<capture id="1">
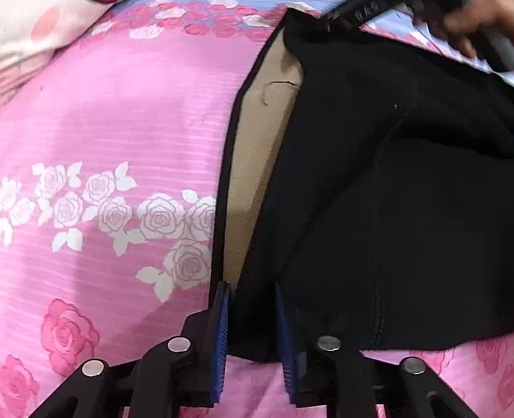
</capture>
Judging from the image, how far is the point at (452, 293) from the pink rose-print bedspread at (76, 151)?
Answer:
roughly 252 mm
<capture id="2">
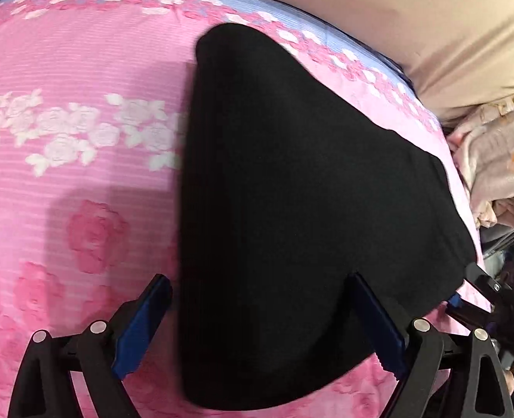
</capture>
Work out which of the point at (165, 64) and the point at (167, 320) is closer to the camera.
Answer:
The point at (167, 320) is nearer the lens.
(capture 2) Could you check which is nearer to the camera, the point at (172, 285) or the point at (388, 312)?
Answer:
The point at (388, 312), I think.
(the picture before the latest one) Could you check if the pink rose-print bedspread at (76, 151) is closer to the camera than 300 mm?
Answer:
yes
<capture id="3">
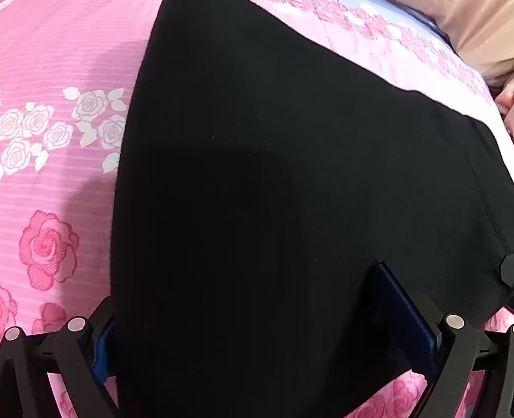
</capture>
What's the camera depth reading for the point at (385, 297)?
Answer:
I'd estimate 102 mm.
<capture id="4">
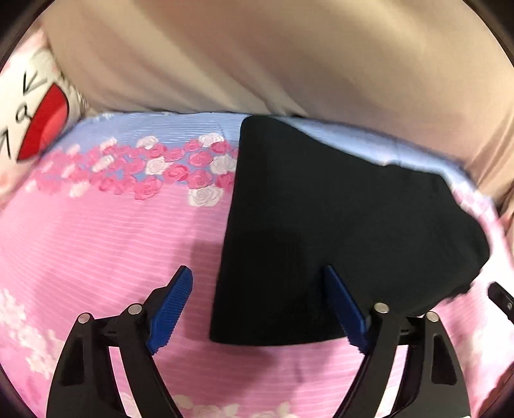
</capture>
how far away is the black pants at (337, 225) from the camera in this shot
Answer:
It's 148 mm away.
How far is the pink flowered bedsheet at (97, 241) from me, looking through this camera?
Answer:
Its depth is about 141 mm.
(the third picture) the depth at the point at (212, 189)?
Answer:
Roughly 92 mm from the viewpoint.
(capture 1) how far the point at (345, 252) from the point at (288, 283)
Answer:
34 mm or so.
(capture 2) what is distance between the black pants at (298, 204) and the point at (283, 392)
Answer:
About 103 mm.
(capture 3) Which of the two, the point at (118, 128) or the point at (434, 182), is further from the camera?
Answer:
I'd go with the point at (434, 182).
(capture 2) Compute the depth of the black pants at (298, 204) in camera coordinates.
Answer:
I'd say 120 mm.
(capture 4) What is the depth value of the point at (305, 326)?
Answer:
Roughly 108 mm from the viewpoint.
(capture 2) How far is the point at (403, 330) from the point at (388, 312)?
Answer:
They're about 13 mm apart.
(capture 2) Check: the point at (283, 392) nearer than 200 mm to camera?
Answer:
yes
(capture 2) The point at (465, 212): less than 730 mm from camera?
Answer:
yes
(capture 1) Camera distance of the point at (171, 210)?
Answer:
145 mm.
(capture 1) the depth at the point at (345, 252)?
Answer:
About 137 mm.
